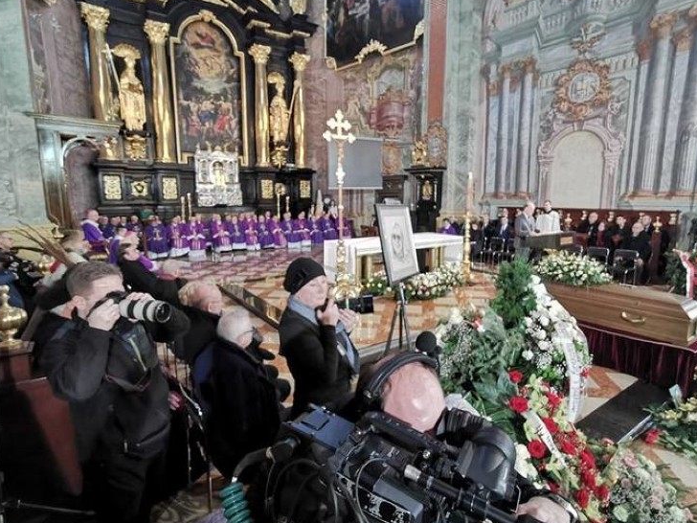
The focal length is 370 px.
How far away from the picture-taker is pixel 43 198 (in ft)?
21.5

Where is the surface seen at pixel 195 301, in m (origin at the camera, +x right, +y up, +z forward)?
(-1.03, -0.26, 2.51)

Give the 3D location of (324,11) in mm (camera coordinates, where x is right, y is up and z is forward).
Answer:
(-1130, 11567, 16832)

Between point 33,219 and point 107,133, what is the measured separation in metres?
4.20

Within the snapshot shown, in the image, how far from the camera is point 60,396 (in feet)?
4.87

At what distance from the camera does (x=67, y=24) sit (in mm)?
12062

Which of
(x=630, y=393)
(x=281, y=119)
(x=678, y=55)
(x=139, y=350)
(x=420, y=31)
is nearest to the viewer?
(x=139, y=350)

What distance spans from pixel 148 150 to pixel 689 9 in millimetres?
16405

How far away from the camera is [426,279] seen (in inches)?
276

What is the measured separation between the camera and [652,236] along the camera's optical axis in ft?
28.0

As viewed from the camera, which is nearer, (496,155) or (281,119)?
(496,155)

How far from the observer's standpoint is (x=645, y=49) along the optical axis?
355 inches

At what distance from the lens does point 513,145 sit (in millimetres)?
11678

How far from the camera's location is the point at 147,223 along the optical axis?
12794 mm

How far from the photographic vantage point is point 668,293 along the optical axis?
3786mm

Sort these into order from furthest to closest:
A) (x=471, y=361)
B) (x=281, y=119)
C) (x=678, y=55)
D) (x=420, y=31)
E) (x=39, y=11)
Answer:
(x=281, y=119), (x=420, y=31), (x=39, y=11), (x=678, y=55), (x=471, y=361)

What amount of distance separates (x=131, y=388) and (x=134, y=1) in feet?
55.0

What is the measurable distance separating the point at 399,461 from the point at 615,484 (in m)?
2.07

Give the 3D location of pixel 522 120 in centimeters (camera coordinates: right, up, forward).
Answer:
(539, 439, 1138)

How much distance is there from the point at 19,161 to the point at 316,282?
7056 millimetres

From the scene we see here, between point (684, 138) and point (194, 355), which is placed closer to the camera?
point (194, 355)

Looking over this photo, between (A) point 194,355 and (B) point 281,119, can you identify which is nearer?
(A) point 194,355

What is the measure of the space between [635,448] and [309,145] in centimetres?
1668
